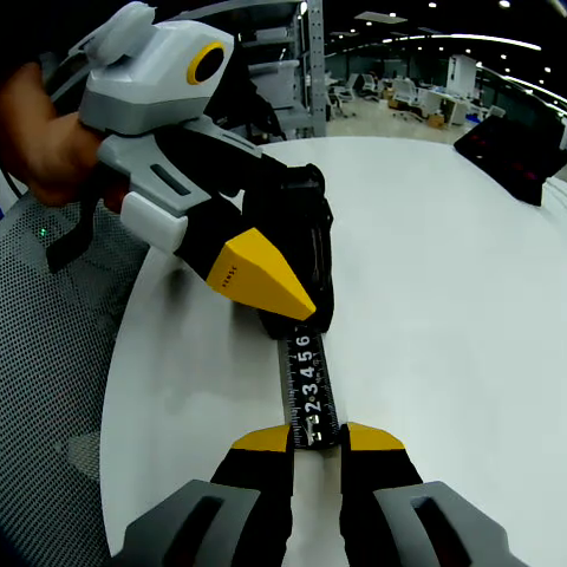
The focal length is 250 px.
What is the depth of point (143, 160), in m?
0.086
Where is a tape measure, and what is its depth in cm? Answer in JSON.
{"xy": [313, 422], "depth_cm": 10.7}
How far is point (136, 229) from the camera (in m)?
0.089
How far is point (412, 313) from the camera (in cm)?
16.8
